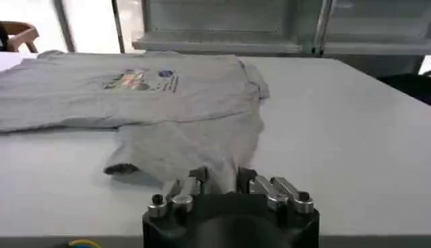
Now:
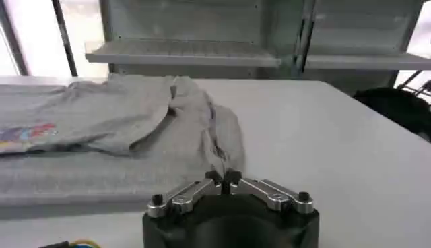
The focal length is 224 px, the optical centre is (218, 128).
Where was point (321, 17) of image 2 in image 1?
[343, 6]
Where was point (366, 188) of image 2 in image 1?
[347, 112]
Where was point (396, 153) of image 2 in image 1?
[377, 98]
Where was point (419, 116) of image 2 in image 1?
out of view
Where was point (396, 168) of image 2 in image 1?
[373, 105]
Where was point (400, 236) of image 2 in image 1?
[360, 129]
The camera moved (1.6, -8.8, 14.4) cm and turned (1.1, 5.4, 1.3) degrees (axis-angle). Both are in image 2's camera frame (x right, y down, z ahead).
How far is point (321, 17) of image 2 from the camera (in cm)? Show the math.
In image 1: (343, 6)
Lens distortion: small
Without the rotation = (343, 6) rotated by (-1.1, -5.4, -1.3) degrees = (313, 14)
Parallax in x = 313 - 321 = -8 px, too small to triangulate
Depth by eye ≈ 135.6 cm
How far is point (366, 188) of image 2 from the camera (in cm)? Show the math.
In image 1: (347, 112)
Lens distortion: small
Without the rotation = (347, 112) rotated by (-1.1, -5.4, -1.3) degrees = (320, 114)
Parallax in y = 114 - 188 = -74 px
Pixels from centre = 114 - 128 = -14 px
Depth = (focal length × move down - pixels from centre × move ahead) / parallax = (224 × (-8.8) - (-14) × 14.4) / (-74) = (-1971.2 - (-201.6)) / (-74) = -1769.6 / (-74) = 23.9 cm
